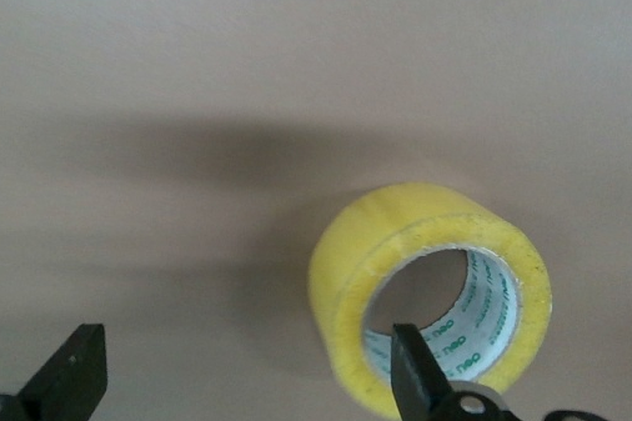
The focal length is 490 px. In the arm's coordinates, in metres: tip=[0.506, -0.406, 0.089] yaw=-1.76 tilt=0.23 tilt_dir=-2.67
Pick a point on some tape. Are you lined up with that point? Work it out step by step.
Tape: at (488, 336)
Spot straight below the gripper: (235, 228)
Gap right in the image ≈ 0.126 m
Gap up in the image ≈ -0.055 m
Image right, in the arm's axes = (cos(yaw), sin(yaw)) = (cos(-1.76), sin(-1.76)) = (-0.188, -0.982)
Image up, in the arm's axes = (-sin(yaw), cos(yaw)) = (0.982, -0.188)
Move = gap right × image right + gap up × image up = 0.126 × (-0.188, -0.982) + (-0.055) × (0.982, -0.188) = (-0.078, -0.113) m
New position = tip + move = (0.506, -0.406) + (-0.078, -0.113) = (0.428, -0.519) m
Length of the move = √((-0.078)² + (-0.113)²) = 0.137 m
Lined up (within 0.02 m)? 0.137 ≥ 0.02, so no
